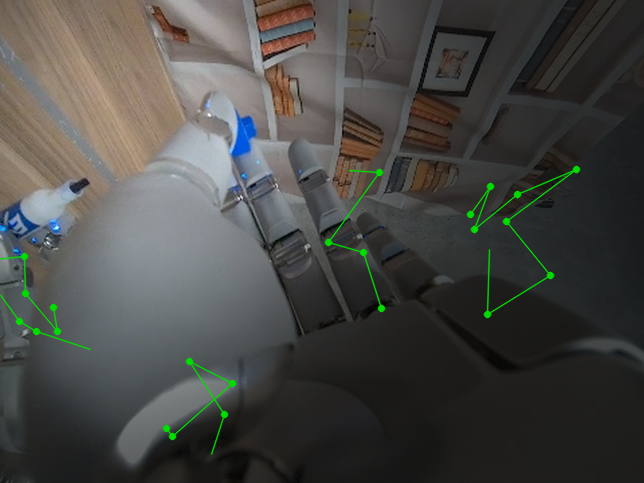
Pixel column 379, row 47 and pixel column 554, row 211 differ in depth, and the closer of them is pixel column 379, row 47.
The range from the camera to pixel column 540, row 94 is 23.6 in.
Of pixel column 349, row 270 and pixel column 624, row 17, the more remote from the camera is pixel column 624, row 17.
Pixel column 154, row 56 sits 21.1 in from the camera.
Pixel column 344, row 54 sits 21.8 in from the camera.
